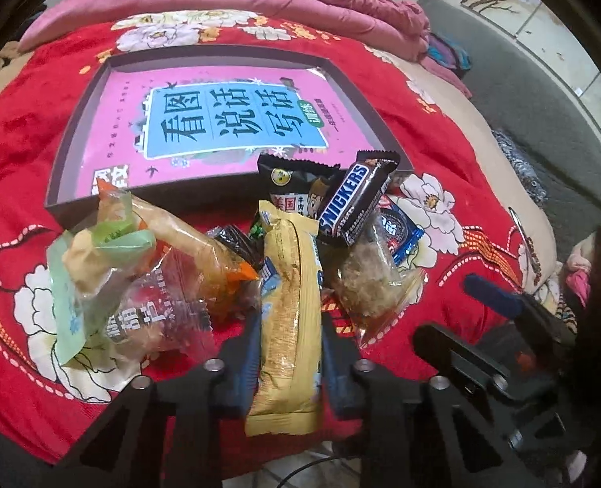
Query: what depth is the surface at column 358, row 260 at
Result: 14.9 cm.
Query: what depth is the wafer pack near column 289, row 321 at
Result: 9.5 cm.
Query: what depth is the surface at column 244, row 374 at
Result: 7.5 cm.
Query: what depth is the surface at column 452, row 289 at
Result: 20.2 cm.
Query: what depth is the surface at column 137, row 80 at
Result: 18.6 cm.
Query: what depth is the surface at column 259, row 321 at
Result: 10.4 cm.
Query: What is the distance between the surface at column 137, row 352 and the wafer pack near column 289, row 321, measured point to point?
Result: 8.0 cm.
